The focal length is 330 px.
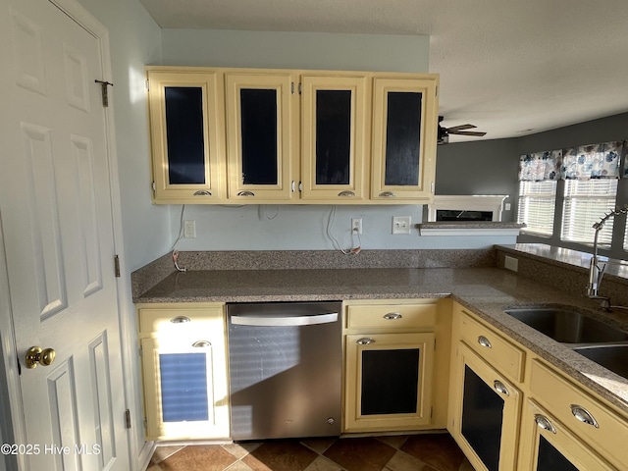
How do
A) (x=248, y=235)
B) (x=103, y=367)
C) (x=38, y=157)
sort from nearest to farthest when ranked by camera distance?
(x=38, y=157) → (x=103, y=367) → (x=248, y=235)

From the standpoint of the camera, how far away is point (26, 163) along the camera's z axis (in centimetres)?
98

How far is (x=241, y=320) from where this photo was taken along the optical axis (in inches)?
65.1

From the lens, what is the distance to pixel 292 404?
1.75m

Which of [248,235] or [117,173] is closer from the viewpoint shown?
[117,173]

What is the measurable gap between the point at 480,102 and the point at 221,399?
3808 millimetres

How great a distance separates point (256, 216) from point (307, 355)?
3.14 feet

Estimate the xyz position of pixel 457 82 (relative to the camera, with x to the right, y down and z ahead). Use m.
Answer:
(1.28, -1.36, 2.93)

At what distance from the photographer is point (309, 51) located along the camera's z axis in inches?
79.6

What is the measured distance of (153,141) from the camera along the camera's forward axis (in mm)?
1801

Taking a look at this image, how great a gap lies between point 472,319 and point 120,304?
1.64m

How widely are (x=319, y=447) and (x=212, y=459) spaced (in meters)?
0.58

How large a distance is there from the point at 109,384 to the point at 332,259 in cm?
137

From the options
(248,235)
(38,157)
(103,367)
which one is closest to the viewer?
(38,157)

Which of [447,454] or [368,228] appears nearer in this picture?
[447,454]

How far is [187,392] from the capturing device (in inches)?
67.7

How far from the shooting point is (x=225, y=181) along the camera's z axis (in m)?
1.86

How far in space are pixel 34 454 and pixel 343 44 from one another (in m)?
2.35

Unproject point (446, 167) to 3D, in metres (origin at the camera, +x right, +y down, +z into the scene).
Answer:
(2.68, -1.38, 6.62)

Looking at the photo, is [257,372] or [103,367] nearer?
[103,367]

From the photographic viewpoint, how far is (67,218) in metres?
1.15

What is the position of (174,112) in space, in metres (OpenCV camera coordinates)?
(-0.77, -0.67, 1.80)

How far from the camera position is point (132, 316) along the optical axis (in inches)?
63.7
